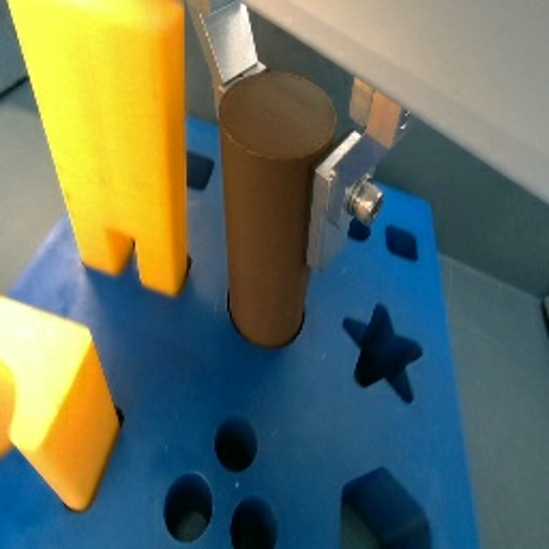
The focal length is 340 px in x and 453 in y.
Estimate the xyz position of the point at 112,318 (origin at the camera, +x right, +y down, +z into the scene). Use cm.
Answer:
(-7.6, 1.6, 16.3)

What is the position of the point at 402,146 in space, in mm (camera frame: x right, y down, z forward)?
(112, -81, 280)

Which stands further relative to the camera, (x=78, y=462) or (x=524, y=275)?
(x=524, y=275)

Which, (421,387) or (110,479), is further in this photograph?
(421,387)

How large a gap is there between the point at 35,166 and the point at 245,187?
0.788 ft

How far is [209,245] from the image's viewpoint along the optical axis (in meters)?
0.20

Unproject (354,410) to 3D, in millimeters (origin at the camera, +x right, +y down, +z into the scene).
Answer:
(42, 49, 161)

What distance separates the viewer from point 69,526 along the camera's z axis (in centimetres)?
11.9

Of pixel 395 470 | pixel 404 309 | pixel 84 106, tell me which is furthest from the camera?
pixel 404 309

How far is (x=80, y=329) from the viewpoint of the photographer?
10.1 centimetres

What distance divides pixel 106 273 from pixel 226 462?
3.76 inches

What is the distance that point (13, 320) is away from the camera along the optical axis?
9.9 cm

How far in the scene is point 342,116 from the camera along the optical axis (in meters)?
0.28

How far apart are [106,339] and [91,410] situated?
0.05 m

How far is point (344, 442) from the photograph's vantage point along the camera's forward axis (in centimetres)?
15.2

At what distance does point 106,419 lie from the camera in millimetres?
123

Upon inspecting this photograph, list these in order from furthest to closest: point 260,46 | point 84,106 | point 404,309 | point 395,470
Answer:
1. point 260,46
2. point 404,309
3. point 395,470
4. point 84,106

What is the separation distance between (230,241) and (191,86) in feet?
0.59

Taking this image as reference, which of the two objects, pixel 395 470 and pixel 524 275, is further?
pixel 524 275

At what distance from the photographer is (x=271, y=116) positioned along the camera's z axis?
0.393 feet

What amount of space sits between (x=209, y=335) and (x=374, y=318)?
99 mm

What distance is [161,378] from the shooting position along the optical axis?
0.15m

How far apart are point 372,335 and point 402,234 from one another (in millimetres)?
65
